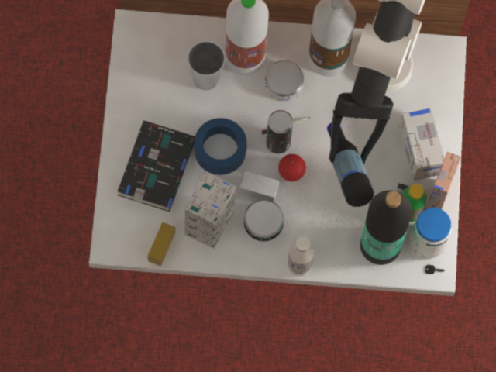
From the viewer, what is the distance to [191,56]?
456.1 centimetres

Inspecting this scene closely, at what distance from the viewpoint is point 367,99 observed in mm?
4294

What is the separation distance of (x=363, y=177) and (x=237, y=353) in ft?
3.309

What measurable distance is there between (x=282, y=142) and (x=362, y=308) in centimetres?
86.9

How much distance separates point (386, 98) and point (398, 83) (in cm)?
27.0

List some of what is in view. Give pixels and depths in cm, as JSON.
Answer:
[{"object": "block", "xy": [161, 244], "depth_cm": 447.1}, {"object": "bottle", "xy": [415, 199], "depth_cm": 444.1}]

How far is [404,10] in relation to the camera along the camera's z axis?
13.802 ft

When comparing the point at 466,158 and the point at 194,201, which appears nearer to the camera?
the point at 194,201

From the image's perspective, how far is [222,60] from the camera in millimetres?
4566

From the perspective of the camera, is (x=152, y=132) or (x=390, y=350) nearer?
(x=152, y=132)

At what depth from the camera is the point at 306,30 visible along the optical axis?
15.369ft

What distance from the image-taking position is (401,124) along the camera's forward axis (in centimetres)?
457.4

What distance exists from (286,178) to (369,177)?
0.603 feet

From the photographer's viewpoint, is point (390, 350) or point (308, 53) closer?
point (308, 53)

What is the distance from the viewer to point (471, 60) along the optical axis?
5.487m

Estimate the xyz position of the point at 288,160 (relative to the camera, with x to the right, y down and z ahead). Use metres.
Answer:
(0.087, -0.054, 4.526)

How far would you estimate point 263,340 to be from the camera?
5.228 m

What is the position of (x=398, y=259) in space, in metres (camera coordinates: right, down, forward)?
(0.320, 0.156, 4.517)
